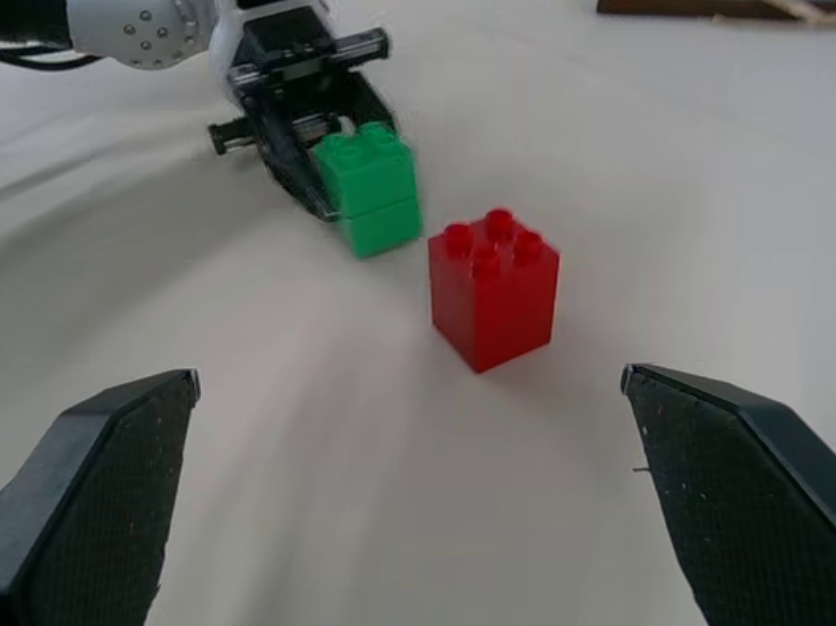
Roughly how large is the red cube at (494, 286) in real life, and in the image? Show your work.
True span ≈ 5.2 cm
Endpoints: (494, 209), (494, 367)
Span in pixels = 367 − 209 = 158 px
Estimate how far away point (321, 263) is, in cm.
26.7
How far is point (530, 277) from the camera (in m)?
0.191
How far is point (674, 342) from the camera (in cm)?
20.6
